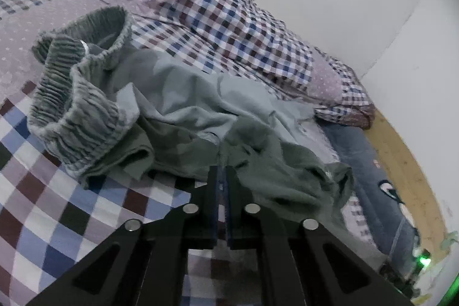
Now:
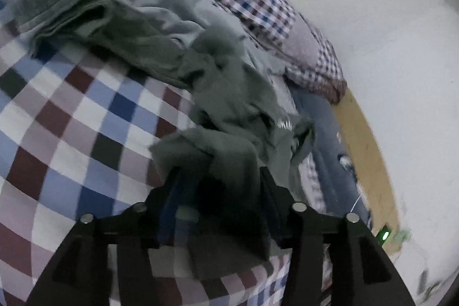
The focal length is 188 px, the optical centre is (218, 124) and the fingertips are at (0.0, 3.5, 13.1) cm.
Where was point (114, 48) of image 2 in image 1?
[159, 166]
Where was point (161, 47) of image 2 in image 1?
[200, 150]
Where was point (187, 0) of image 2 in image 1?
[213, 90]
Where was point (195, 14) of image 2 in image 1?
[223, 102]
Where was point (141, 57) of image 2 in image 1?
[184, 165]
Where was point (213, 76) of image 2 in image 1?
[255, 161]
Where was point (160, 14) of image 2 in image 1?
[190, 113]
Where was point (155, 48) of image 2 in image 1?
[195, 153]
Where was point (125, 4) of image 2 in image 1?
[156, 118]
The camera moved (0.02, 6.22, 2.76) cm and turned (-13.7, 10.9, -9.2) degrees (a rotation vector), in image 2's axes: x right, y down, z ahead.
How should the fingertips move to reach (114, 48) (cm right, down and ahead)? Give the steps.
Match in image 1: (159, 166)
Lens distortion: too large to triangulate
Depth by eye ≈ 15.5 cm
Right of the camera ≈ -10.4 cm
Down from the camera ≈ -7.6 cm
Offset = (right, down, depth) - fingertips = (-10.4, -7.6, 15.5) - (0.0, 3.5, 13.1) = (-10.4, -11.1, 2.4) cm
Would closing now pinch that exact spot? no
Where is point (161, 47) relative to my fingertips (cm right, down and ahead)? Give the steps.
Match in image 1: (200, 150)
Lens distortion: too large to triangulate
Depth by eye ≈ 20.2 cm
Right of the camera ≈ -6.9 cm
Down from the camera ≈ -9.1 cm
Offset = (right, down, depth) - fingertips = (-6.9, -9.1, 20.2) - (0.0, 3.5, 13.1) = (-6.9, -12.6, 7.1) cm
Would closing now pinch that exact spot? no
